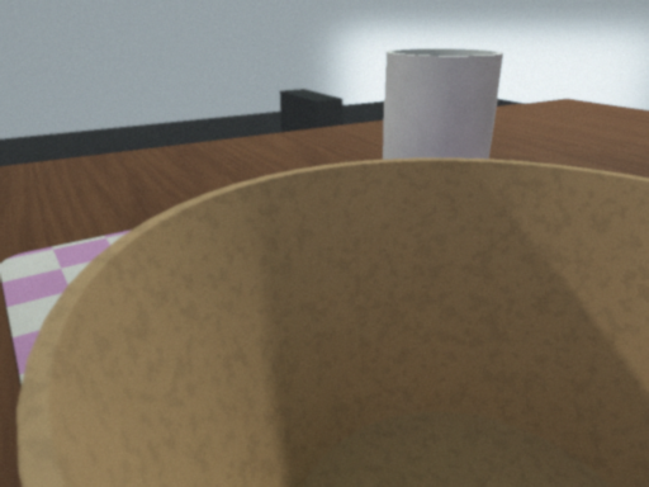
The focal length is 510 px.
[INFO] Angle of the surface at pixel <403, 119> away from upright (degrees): 1 degree
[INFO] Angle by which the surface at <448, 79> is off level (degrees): 90 degrees
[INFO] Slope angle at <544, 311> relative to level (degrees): 66 degrees
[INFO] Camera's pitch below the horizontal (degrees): 24 degrees
